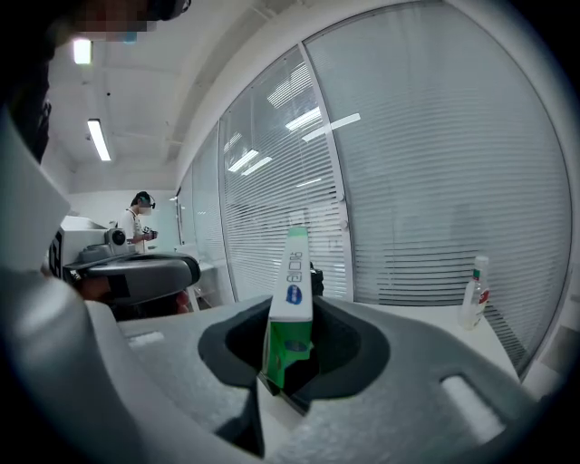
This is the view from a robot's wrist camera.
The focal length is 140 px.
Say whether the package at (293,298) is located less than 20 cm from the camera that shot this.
yes

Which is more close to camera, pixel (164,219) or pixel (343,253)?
pixel (343,253)

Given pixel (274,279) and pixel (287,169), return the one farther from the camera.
pixel (274,279)

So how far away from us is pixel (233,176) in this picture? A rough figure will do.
around 105 cm

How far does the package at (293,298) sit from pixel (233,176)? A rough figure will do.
around 118 cm

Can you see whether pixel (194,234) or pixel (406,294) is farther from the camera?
pixel (194,234)

